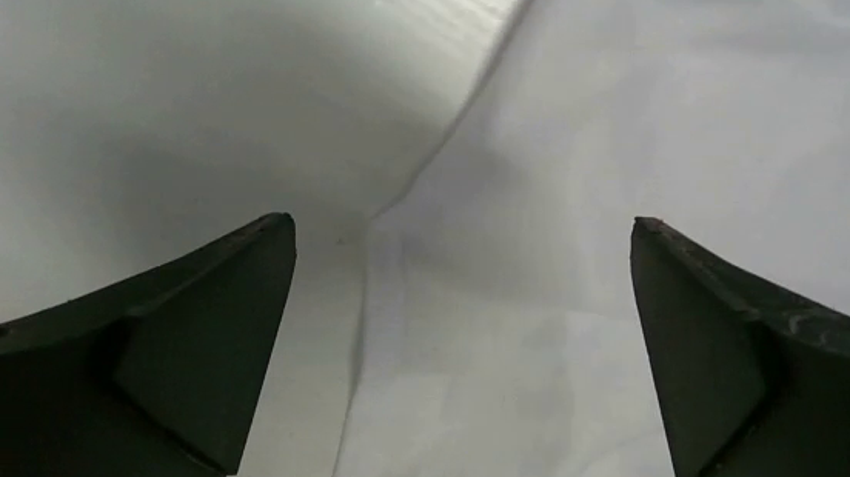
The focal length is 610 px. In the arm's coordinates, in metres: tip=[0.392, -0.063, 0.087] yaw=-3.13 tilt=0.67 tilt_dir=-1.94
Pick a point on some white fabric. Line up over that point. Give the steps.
White fabric: at (750, 66)
Spot straight below the gripper: (411, 155)
Offset right in the image ≈ 0.134 m
Offset up in the image ≈ 0.028 m
Image right, in the arm's axes = (cos(yaw), sin(yaw)) = (cos(-3.13), sin(-3.13)) = (-1.000, -0.012)
Image up, in the arm's axes = (-sin(yaw), cos(yaw)) = (0.012, -1.000)
Move = offset right × image right + offset up × image up = 0.134 × (-1.000, -0.012) + 0.028 × (0.012, -1.000) = (-0.134, -0.030) m
Goal = tip + move = (0.392, -0.063) + (-0.134, -0.030) = (0.258, -0.093) m
Length of the move = √((-0.134)² + (-0.030)²) = 0.137 m
Lined up already (within 0.02 m)? 0.137 ≥ 0.02, so no
